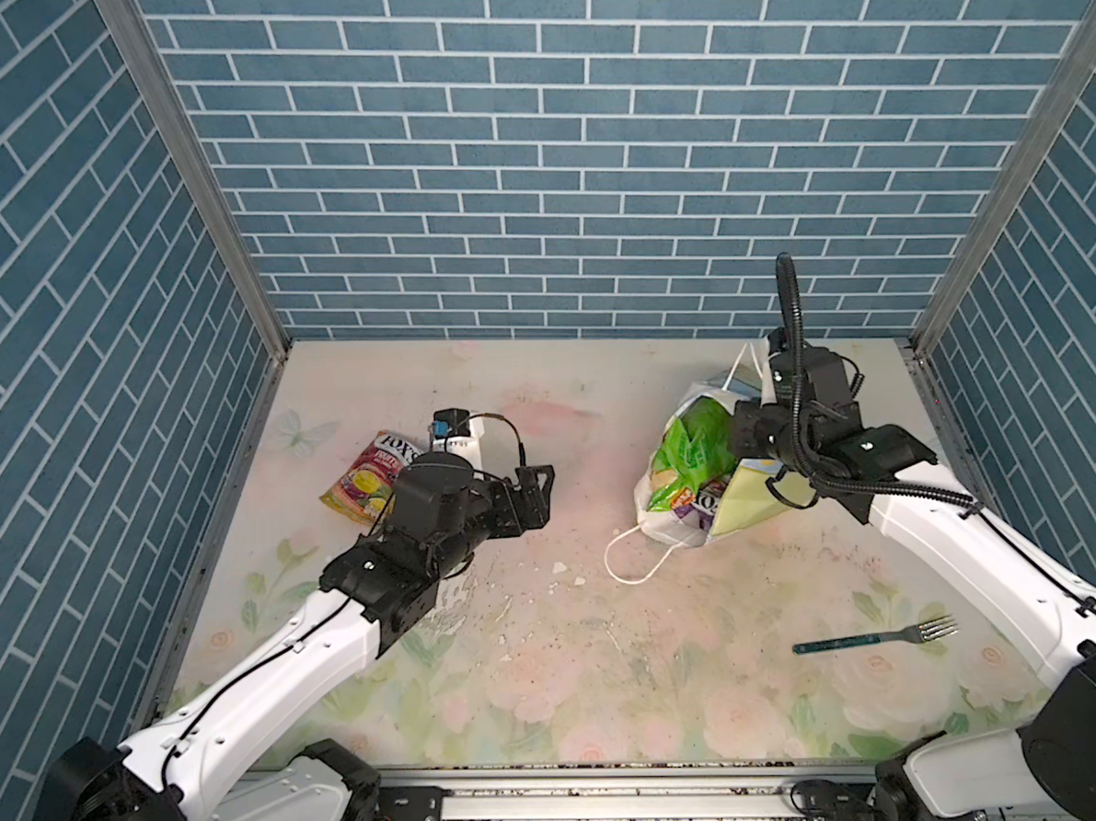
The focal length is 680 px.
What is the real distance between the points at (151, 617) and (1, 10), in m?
0.720
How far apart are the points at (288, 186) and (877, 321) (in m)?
1.040
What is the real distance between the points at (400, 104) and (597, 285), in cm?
42.6
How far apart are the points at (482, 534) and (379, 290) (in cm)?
65.5
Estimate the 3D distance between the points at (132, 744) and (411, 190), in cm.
82.7
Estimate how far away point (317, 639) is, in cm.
51.8
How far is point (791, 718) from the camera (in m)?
0.829
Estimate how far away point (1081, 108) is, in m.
0.904
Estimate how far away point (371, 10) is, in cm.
85.3
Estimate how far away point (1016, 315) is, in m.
1.024
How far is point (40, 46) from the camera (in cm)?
72.7
